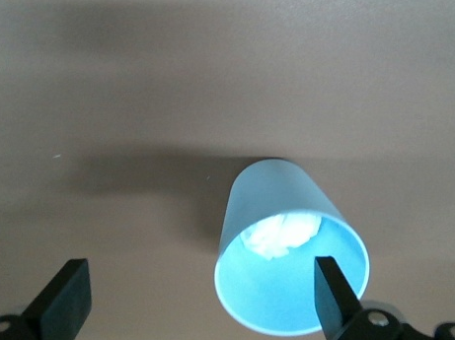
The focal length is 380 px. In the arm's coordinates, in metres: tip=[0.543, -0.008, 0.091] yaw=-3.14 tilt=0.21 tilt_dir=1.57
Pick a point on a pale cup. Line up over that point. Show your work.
Pale cup: pixel (290, 265)
Where the gripper would land: (210, 166)
Error right in the picture ~ 0.049 m
Error up in the picture ~ -0.048 m
Picture right, in the arm's axes = (cos(yaw), sin(yaw)) = (cos(-3.14), sin(-3.14)) = (-1.000, -0.002)
Picture up, in the arm's axes = (-sin(yaw), cos(yaw)) = (0.002, -1.000)
Move = error right * picture right + error up * picture up = 0.049 * (-1.000, -0.002) + (-0.048) * (0.002, -1.000) = (-0.049, 0.048) m
Goal = tip + move = (0.543, -0.008) + (-0.049, 0.048) = (0.494, 0.040) m
Distance to move = sqrt((-0.049)**2 + 0.048**2) = 0.069 m
Lined up already (within 0.02 m)? 0.069 >= 0.02, so no
